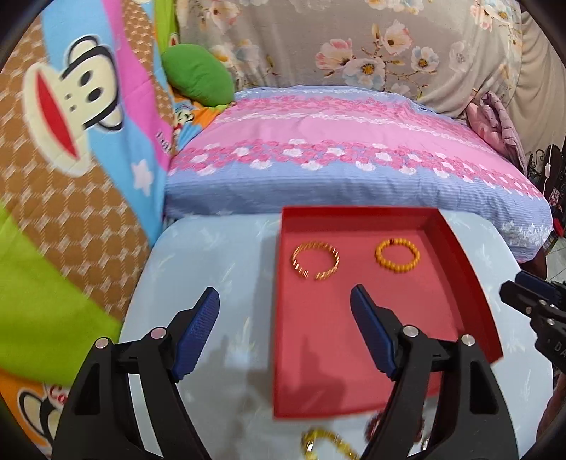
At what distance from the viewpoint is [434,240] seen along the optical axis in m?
0.278

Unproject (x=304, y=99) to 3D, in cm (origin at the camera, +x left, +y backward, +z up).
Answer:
(-8.7, -76.7, 52.9)

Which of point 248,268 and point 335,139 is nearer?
point 248,268

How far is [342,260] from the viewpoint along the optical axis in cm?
27.7

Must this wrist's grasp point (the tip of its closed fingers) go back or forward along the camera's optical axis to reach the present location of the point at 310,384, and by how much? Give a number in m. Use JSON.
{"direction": "forward", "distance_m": 0.042}

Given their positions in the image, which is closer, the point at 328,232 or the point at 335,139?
the point at 328,232

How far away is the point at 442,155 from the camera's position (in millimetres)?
451

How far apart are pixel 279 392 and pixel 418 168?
0.458 meters

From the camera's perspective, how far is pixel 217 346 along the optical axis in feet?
0.668

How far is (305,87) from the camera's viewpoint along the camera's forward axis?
34.85 inches

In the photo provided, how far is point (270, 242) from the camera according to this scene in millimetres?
307

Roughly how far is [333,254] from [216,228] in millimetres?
183

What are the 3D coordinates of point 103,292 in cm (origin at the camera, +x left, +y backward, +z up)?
(22.6, -19.6, -7.8)

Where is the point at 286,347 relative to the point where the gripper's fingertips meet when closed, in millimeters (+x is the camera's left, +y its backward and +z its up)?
(-3, -71, -87)

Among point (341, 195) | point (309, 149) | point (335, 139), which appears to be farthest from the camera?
point (335, 139)

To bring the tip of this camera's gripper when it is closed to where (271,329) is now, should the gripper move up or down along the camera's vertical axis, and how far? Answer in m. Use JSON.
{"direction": "down", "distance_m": 0.073}

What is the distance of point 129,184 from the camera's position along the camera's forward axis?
10.17 inches

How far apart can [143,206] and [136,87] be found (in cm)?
24.7

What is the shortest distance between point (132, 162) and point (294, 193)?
0.279 meters

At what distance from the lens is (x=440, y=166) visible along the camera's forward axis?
1.321 feet

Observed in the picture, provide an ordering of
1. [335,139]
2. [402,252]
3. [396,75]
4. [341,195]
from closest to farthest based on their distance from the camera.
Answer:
[402,252]
[341,195]
[335,139]
[396,75]

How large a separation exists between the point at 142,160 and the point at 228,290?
0.259 m

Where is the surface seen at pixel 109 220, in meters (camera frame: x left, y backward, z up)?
(0.228, -0.218, 0.012)

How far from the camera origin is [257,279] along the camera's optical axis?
26.6 centimetres

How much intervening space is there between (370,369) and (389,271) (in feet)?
0.432

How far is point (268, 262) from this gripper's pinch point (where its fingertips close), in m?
0.154
